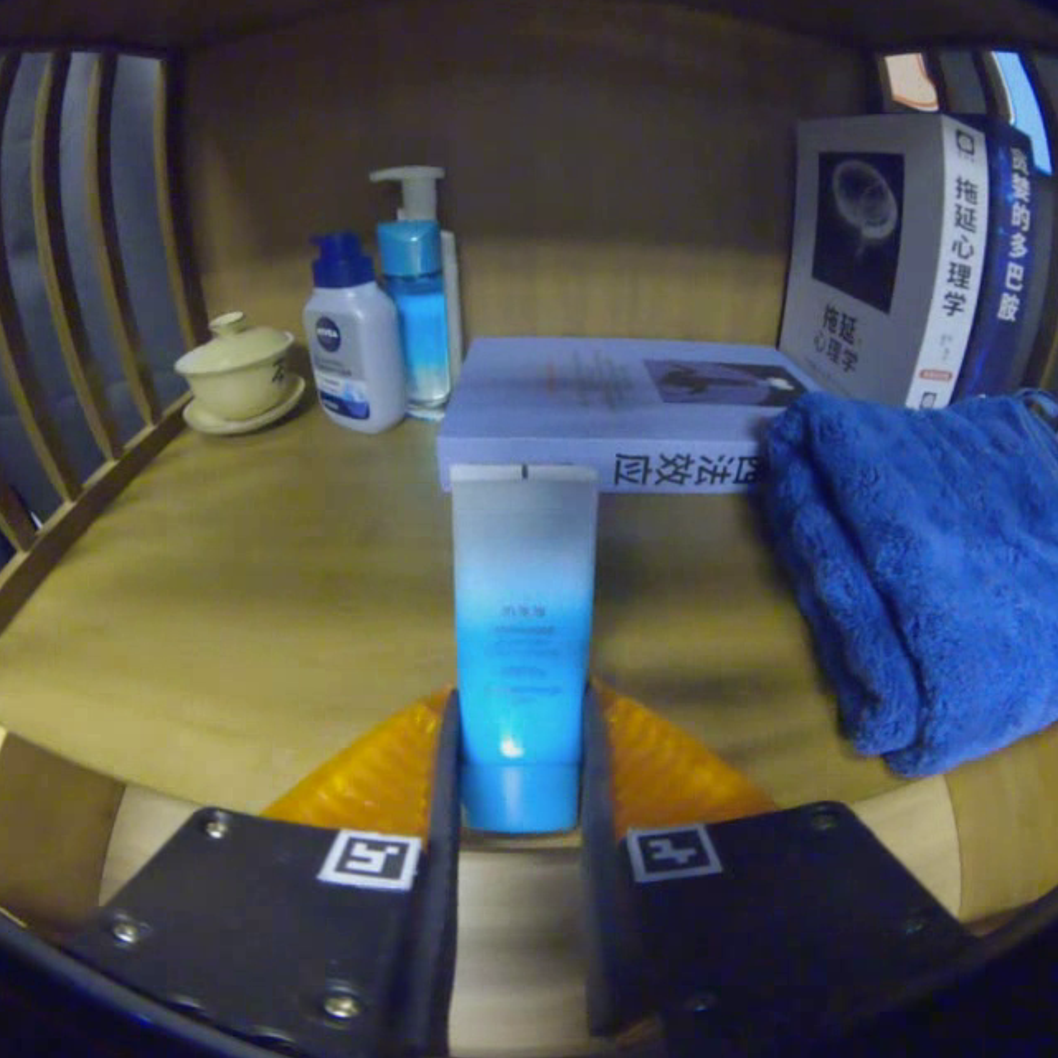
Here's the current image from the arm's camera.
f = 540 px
**Question:** Plotting raw top-origin pixel (x, y) centers on a standard y-up chart, which point sits nearer the chart's bottom, the blue pump bottle at (416, 289) or the blue-and-white squeeze tube?
**Answer:** the blue pump bottle

**Question:** When handing tools across in bottom-to-top image order, which of the book or the blue-and-white squeeze tube passes over first?
**Answer:** the blue-and-white squeeze tube

**Question:** If this photo were rotated 90 degrees counterclockwise, would the blue pump bottle at (416, 289) be above or below the book?
**Answer:** below

**Question:** If the saucer at (250, 421) were pushed directly away from the centre of the photo, which way would it move in the image, right or left?
**Answer:** left

**Question:** The arm nudges the blue cap at (344, 269) directly toward the book. In which image direction does the blue cap at (344, 269) move, right or left?
**Answer:** right

**Question:** If I add a logo on one half, which half keeps it off the part of the folded blue towel at (946, 568), left or right?
**Answer:** left

